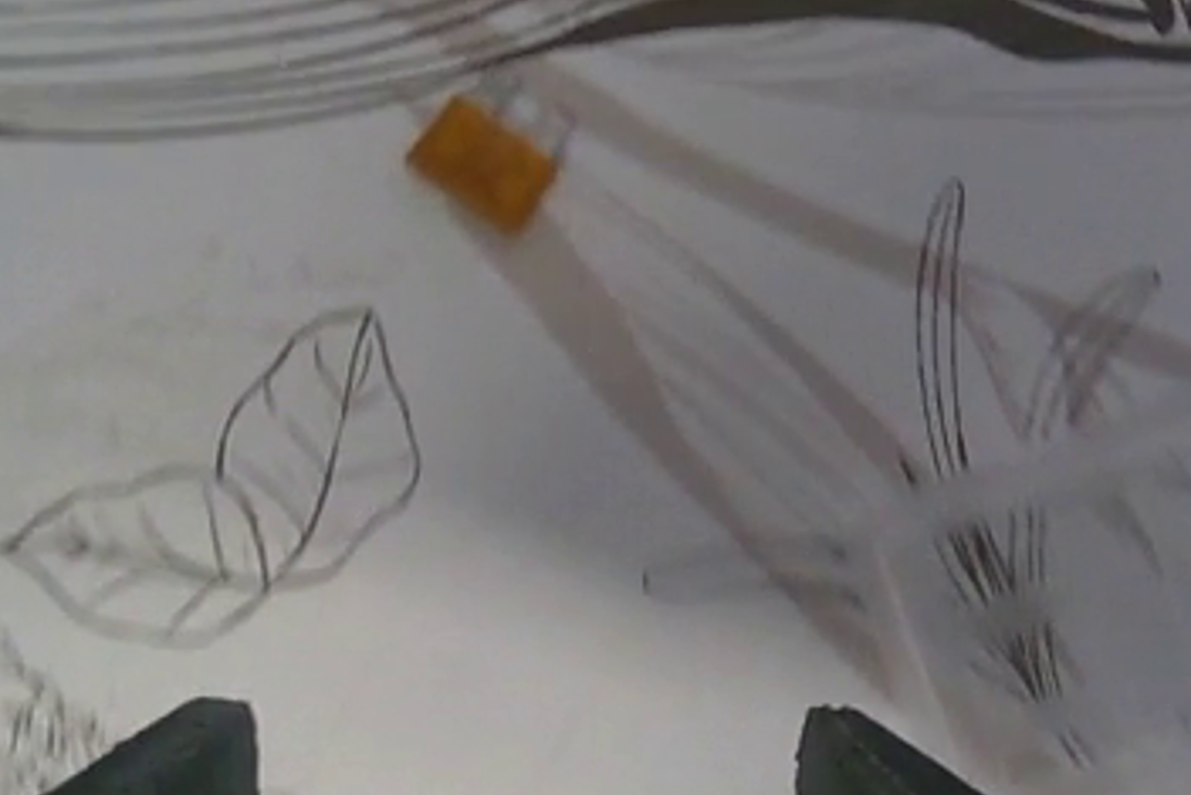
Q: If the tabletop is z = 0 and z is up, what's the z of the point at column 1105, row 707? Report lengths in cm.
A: 0.0
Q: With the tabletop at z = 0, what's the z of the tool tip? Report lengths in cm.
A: 5.1
